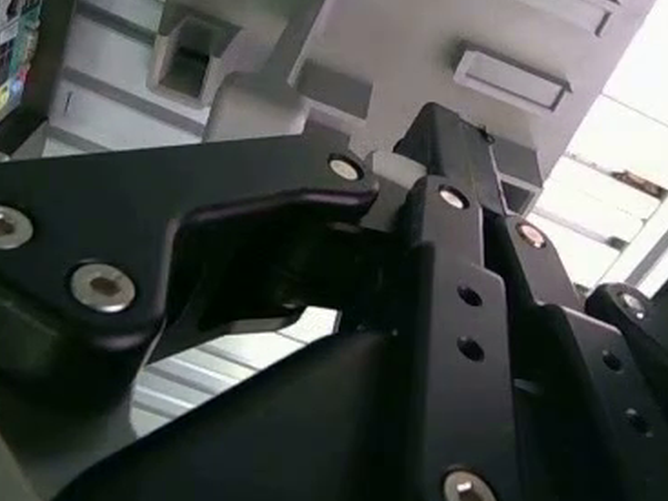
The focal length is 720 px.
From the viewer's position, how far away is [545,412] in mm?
94

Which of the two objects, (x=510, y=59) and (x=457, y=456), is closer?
(x=457, y=456)

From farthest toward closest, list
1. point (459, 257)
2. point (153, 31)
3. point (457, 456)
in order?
point (153, 31)
point (459, 257)
point (457, 456)

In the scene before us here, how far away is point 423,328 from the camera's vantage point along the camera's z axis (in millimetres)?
86

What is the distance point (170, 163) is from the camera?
9.9cm

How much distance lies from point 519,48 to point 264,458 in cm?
30.6

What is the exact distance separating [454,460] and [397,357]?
0.020 meters

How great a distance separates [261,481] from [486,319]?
3.7 cm

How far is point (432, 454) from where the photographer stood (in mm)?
70

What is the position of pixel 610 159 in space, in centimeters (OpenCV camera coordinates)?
(15.0, -4.9, 37.8)

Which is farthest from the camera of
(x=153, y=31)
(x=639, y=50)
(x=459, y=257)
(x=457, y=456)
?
(x=153, y=31)

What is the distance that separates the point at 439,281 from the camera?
0.096 meters

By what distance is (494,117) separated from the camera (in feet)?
1.189

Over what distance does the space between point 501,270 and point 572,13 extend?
0.782ft

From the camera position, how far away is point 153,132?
40.3 cm

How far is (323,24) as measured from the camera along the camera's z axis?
33.0 cm

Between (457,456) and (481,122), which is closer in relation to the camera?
(457,456)

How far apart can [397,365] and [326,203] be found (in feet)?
0.105

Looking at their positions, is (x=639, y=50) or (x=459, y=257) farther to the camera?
(x=639, y=50)

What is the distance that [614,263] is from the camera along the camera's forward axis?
419 millimetres

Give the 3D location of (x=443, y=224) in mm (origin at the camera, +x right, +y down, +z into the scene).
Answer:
(17, -4, 114)

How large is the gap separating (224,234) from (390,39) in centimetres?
26.6

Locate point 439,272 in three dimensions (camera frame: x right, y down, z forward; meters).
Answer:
(0.014, 0.003, 0.097)
